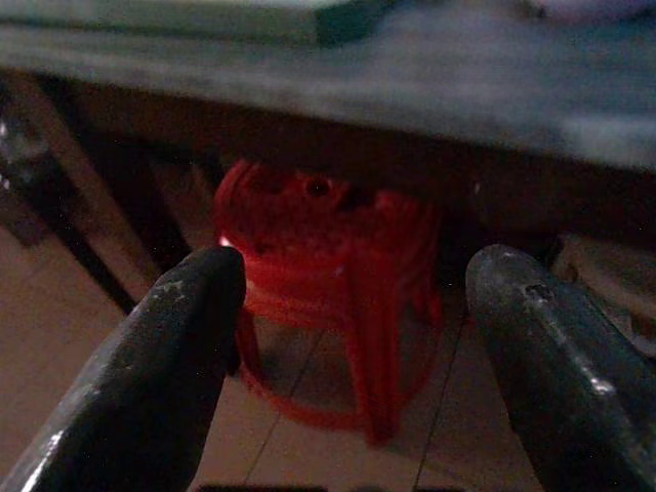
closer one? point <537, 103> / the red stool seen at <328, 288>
Comparing point <537, 103> with the red stool seen at <328, 288>, the nearer to the camera is point <537, 103>.
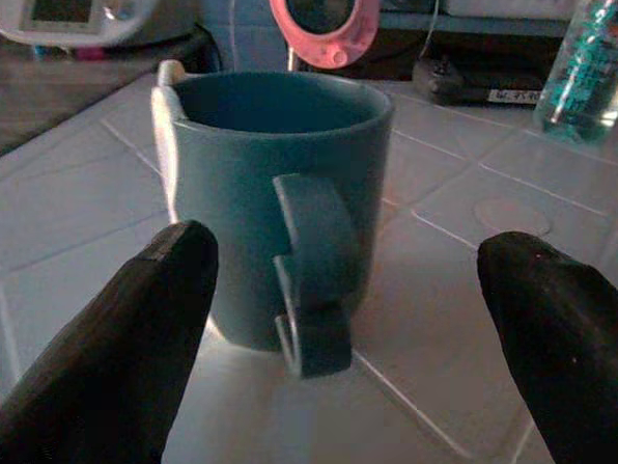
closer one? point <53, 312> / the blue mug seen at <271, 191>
Comparing point <53, 312> with the blue mug seen at <271, 191>, the nearer to the camera is the blue mug seen at <271, 191>.
